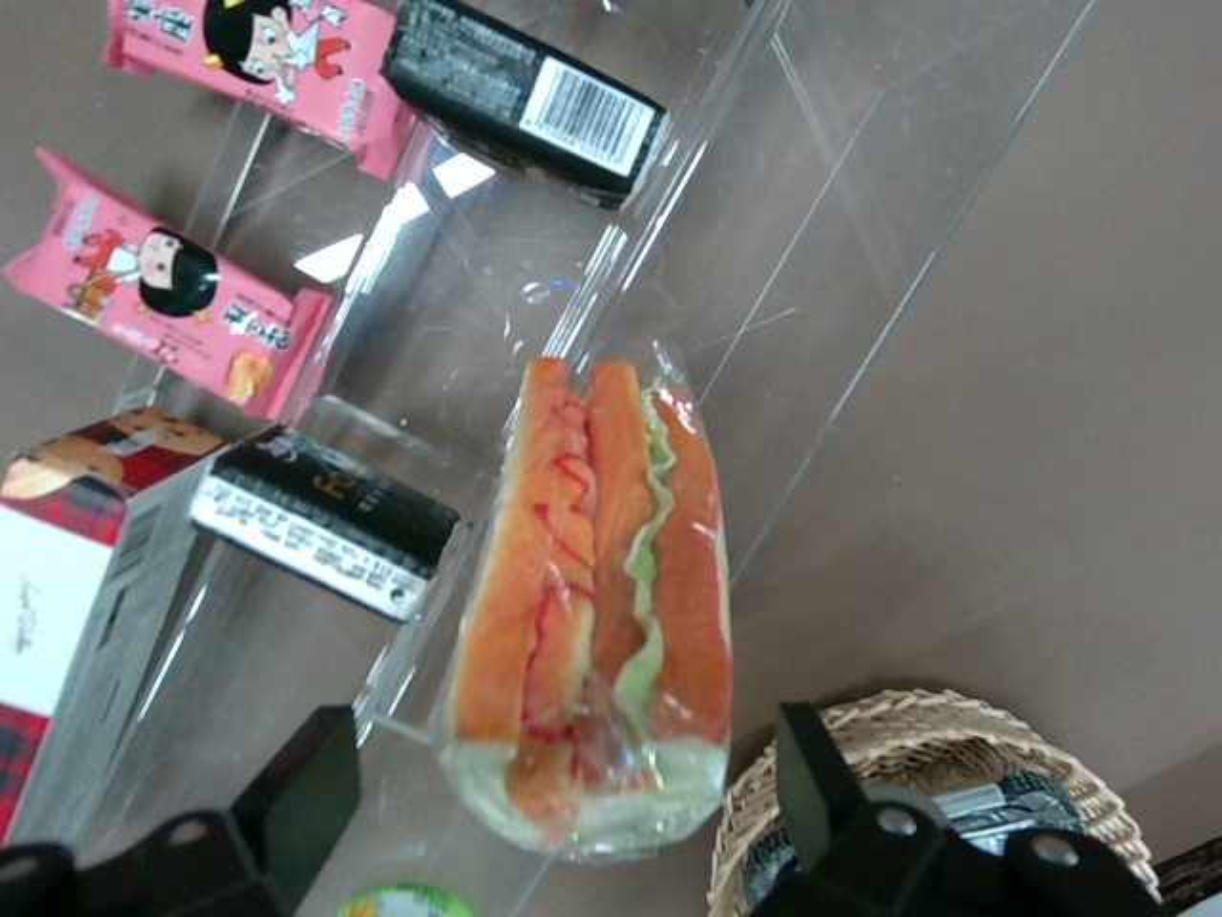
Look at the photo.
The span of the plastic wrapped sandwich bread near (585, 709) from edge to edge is 49 mm.
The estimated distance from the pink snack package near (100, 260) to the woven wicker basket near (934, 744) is 424 mm.
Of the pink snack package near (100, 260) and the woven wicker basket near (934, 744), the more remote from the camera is the woven wicker basket.
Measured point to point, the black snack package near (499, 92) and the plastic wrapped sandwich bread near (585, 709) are 161 mm apart.
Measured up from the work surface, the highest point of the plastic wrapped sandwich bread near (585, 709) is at 258 mm.
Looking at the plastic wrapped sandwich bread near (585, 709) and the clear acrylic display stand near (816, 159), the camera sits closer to the plastic wrapped sandwich bread.
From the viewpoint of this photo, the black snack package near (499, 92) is 196 mm away.
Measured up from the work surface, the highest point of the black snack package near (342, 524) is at 145 mm.
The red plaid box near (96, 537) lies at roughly 253 mm from the camera.
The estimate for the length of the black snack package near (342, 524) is 72 mm.
